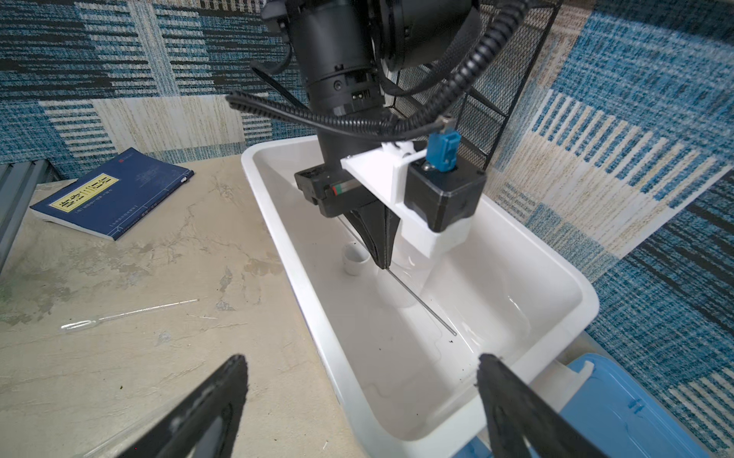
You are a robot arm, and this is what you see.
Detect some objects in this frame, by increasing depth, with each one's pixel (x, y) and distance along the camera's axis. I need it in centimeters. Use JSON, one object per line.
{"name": "blue plastic container", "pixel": [611, 410], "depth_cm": 32.0}
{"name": "blue book", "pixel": [107, 200], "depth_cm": 43.3}
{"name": "black wire mesh rack", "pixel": [483, 115], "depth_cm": 49.4}

